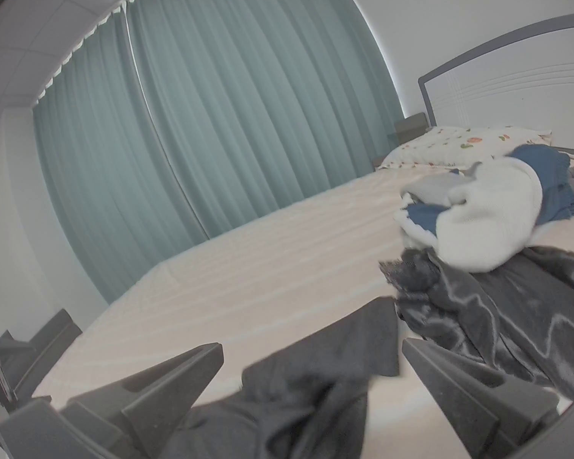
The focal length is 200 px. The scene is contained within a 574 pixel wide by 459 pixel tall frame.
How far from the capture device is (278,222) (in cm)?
79.2

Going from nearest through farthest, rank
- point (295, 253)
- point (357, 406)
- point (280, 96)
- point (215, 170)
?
1. point (357, 406)
2. point (295, 253)
3. point (280, 96)
4. point (215, 170)

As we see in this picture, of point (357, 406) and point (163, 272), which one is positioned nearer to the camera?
point (357, 406)

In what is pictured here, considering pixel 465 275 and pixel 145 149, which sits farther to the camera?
pixel 145 149

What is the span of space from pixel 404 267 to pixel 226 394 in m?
0.22

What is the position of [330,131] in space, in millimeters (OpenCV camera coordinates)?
(285, -675, 1251)

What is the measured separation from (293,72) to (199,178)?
97.9 cm

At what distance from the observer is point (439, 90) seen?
720mm

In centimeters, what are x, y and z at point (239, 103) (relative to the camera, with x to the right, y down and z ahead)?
(-33.1, -84.9, 120.3)

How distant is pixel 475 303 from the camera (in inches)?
3.91

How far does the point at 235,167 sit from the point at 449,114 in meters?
1.33

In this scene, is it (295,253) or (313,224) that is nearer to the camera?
(295,253)

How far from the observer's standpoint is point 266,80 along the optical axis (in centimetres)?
115.3

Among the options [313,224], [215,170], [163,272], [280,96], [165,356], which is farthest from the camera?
[215,170]

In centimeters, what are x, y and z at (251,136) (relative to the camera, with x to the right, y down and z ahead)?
(-25.0, -63.0, 127.0)

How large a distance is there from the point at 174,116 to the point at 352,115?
1260mm

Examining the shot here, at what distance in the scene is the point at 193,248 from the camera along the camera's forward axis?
1.15 meters

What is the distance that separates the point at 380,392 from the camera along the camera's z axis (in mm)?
111

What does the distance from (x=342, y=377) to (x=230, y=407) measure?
0.11m

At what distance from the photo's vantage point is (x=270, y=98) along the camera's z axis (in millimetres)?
1192

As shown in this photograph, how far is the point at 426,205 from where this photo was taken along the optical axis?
0.23 metres

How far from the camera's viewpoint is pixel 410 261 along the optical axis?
0.569ft

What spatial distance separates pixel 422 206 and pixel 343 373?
0.755 feet
